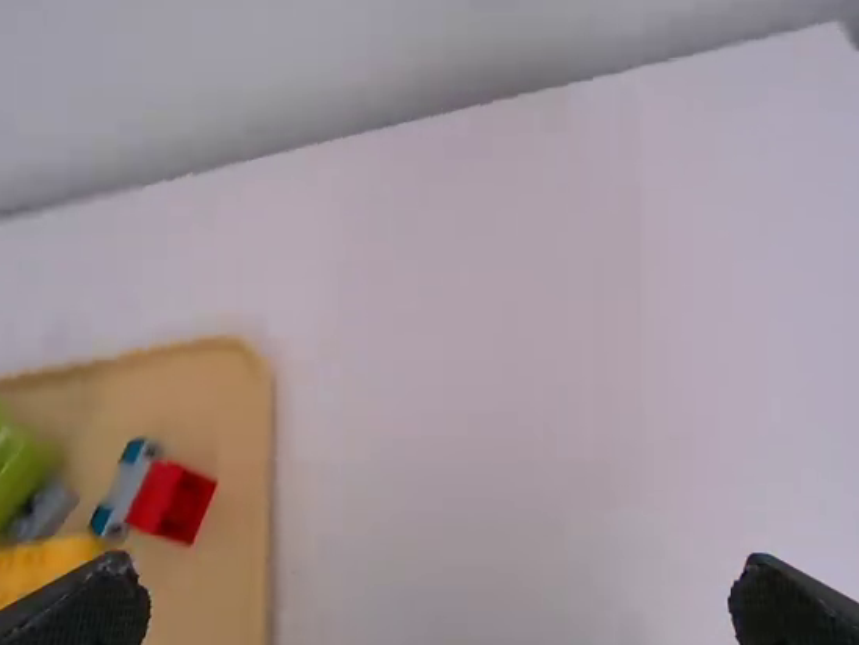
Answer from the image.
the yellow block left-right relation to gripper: Left
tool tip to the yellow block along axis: 0.138 m
